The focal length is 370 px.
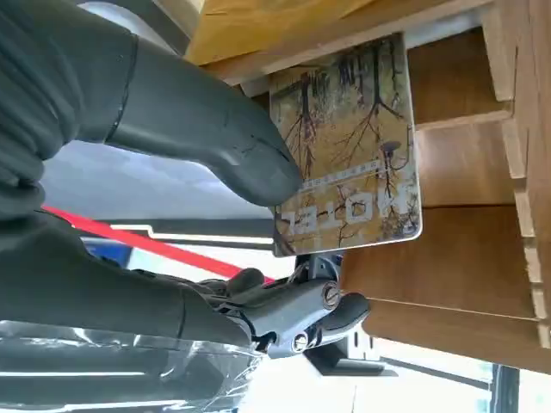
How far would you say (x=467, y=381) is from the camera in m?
3.124

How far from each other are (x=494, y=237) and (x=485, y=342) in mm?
57

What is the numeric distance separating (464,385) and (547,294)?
3671mm

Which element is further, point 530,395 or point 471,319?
point 530,395

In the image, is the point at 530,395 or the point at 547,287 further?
the point at 530,395

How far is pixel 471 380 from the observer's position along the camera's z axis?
10.186 ft

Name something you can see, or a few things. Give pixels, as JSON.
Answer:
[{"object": "hotel card", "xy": [350, 138]}]

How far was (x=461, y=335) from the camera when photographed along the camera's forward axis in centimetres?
19.6

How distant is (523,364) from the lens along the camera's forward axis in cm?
17.3

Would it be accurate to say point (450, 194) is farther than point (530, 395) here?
No

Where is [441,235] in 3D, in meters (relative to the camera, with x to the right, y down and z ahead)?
(0.091, 0.016, 0.198)

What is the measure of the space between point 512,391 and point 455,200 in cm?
348.2

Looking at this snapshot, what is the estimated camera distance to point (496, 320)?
0.187 m

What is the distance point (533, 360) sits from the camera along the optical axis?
171mm

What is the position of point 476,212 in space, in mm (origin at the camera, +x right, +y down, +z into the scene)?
(108, 3, 192)

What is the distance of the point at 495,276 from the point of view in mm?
173

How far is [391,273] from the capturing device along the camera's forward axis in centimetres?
20.7
